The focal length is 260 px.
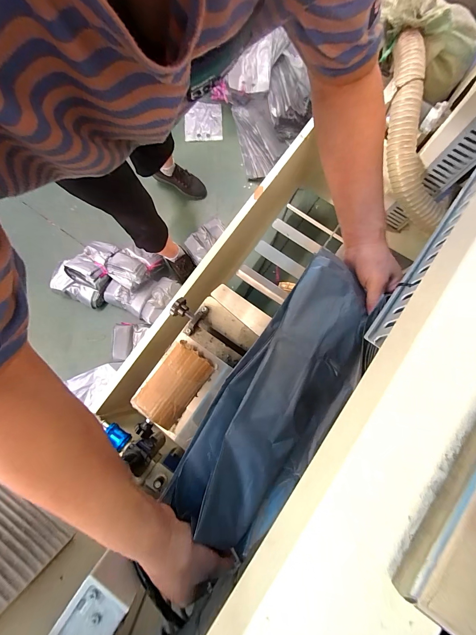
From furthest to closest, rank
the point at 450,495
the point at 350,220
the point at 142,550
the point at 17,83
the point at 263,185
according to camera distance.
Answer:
the point at 263,185, the point at 350,220, the point at 142,550, the point at 17,83, the point at 450,495

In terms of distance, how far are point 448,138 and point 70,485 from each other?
91.3cm

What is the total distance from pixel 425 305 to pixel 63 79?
30.4 centimetres

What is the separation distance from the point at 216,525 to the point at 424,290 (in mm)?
282

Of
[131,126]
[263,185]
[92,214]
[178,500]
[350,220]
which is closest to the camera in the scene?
[131,126]

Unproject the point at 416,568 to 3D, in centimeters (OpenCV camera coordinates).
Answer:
(8.3, 11.7, 12.3)

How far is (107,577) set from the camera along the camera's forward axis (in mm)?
239

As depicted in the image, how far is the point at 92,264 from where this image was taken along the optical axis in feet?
3.353

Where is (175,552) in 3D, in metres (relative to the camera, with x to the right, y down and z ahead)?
(-0.054, 0.205, 0.231)

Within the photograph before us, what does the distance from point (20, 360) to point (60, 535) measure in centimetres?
28.0

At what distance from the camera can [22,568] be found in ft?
0.929

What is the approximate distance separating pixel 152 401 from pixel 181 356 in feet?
0.312

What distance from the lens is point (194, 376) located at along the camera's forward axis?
1.637ft

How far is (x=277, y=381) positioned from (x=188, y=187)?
3.497 feet

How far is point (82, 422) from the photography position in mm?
238

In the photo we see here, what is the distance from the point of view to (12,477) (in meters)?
0.189

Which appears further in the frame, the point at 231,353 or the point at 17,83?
the point at 231,353

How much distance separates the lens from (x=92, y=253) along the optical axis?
3.461ft

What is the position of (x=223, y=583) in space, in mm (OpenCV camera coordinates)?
(-10, 199, 197)

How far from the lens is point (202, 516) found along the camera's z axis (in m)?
0.253

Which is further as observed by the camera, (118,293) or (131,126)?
(118,293)

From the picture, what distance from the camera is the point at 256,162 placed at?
1.160 metres

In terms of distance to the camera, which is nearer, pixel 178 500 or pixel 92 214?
pixel 178 500
